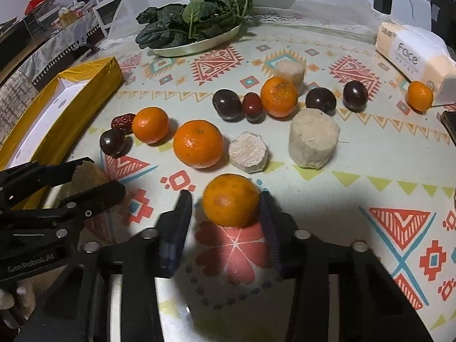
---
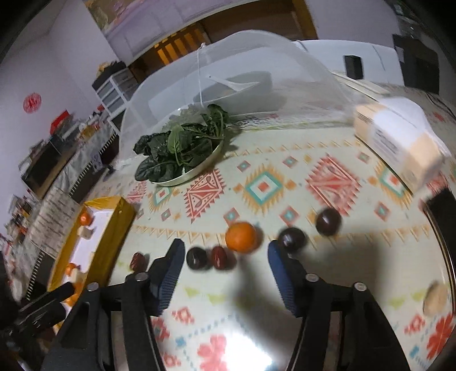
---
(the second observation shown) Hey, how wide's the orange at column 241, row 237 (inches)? To grasp the orange at column 241, row 237, the gripper must open about 1.2 inches.
